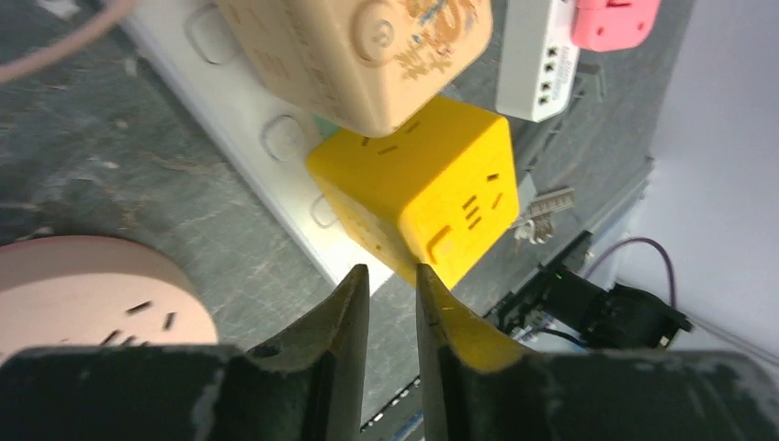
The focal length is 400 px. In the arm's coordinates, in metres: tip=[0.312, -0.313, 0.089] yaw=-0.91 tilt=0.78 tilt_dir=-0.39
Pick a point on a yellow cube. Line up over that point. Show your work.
Yellow cube: at (417, 186)
Going straight down, the gripper lands at: (319, 221)
Gap right in the picture ~ 0.009 m
Gap up in the picture ~ 0.034 m
Picture right, in the arm's axes = (cos(yaw), sin(yaw)) = (cos(-0.91), sin(-0.91)) = (0.614, -0.790)
Picture up, in the arm's axes = (-sin(yaw), cos(yaw)) = (0.790, 0.614)
Move = gap right * picture right + gap up * picture up = 0.009 * (0.614, -0.790) + 0.034 * (0.790, 0.614) = (0.032, 0.014) m
New position = tip + move = (0.312, -0.313) + (0.032, 0.014) = (0.344, -0.299) m
Length of the move = sqrt(0.032**2 + 0.014**2) = 0.035 m
Already lined up (within 0.02 m)? 0.035 >= 0.02, so no
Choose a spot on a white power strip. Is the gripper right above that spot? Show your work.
White power strip: at (539, 52)
Going straight down, the gripper lands at: (319, 221)
Gap right in the picture ~ 0.166 m
Gap up in the picture ~ 0.059 m
Picture right, in the arm's axes = (cos(yaw), sin(yaw)) = (cos(-0.91), sin(-0.91)) = (0.614, -0.790)
Picture up, in the arm's axes = (-sin(yaw), cos(yaw)) = (0.790, 0.614)
Move = gap right * picture right + gap up * picture up = 0.166 * (0.614, -0.790) + 0.059 * (0.790, 0.614) = (0.149, -0.095) m
New position = tip + move = (0.312, -0.313) + (0.149, -0.095) = (0.461, -0.408) m
Length of the move = sqrt(0.149**2 + (-0.095)**2) = 0.177 m
Lined up (within 0.02 m)? 0.177 >= 0.02, so no
